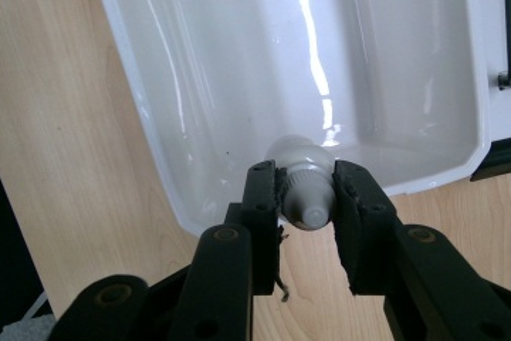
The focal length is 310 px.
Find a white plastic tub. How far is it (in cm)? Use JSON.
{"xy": [406, 70], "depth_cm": 23.5}
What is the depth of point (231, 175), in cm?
28.9
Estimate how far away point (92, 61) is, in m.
0.263
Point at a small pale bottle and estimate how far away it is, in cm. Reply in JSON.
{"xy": [307, 206], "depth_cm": 9.1}
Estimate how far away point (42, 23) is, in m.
0.254
